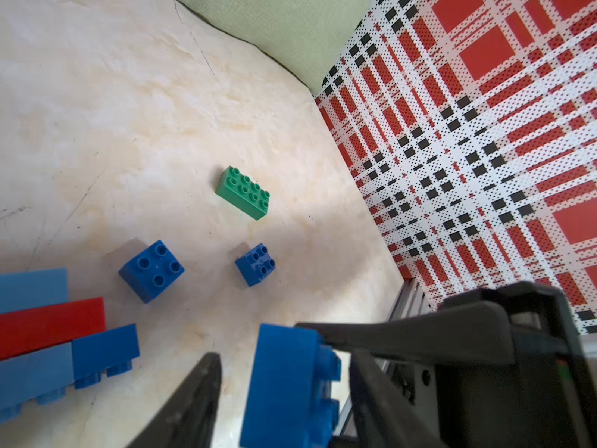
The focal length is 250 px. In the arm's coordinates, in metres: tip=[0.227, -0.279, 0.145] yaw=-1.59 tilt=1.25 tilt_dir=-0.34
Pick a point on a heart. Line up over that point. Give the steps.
Heart: pixel (11, 341)
Going straight down, the gripper lands at: (147, 392)
Offset right in the picture ≈ -0.079 m
Offset up in the picture ≈ 0.012 m
Picture right, in the arm's axes = (cos(yaw), sin(yaw)) = (cos(-1.59), sin(-1.59)) = (-0.019, -1.000)
Picture up, in the arm's axes = (-sin(yaw), cos(yaw)) = (1.000, -0.019)
Move = offset right × picture right + offset up × picture up = -0.079 × (-0.019, -1.000) + 0.012 × (1.000, -0.019) = (0.014, 0.079) m
New position = tip + move = (0.227, -0.279) + (0.014, 0.079) = (0.241, -0.200) m
Length of the move = √(0.014² + 0.079²) = 0.080 m
Already lined up (within 0.02 m)? 0.080 ≥ 0.02, so no
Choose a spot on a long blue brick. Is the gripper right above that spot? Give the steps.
Long blue brick: pixel (286, 387)
Going straight down, the gripper lands at: (147, 392)
Offset right in the picture ≈ -0.012 m, after correcting for the viewing angle (in raw pixels, the point is right of the landing spot)
Offset up in the picture ≈ -0.009 m
Picture right, in the arm's axes = (cos(yaw), sin(yaw)) = (cos(-1.59), sin(-1.59)) = (-0.019, -1.000)
Picture up, in the arm's axes = (-sin(yaw), cos(yaw)) = (1.000, -0.019)
Move = offset right × picture right + offset up × picture up = -0.012 × (-0.019, -1.000) + (-0.009) × (1.000, -0.019) = (-0.009, 0.012) m
New position = tip + move = (0.227, -0.279) + (-0.009, 0.012) = (0.218, -0.267) m
Length of the move = √((-0.009)² + 0.012²) = 0.015 m
Lined up (within 0.02 m)? 0.015 < 0.02, so yes
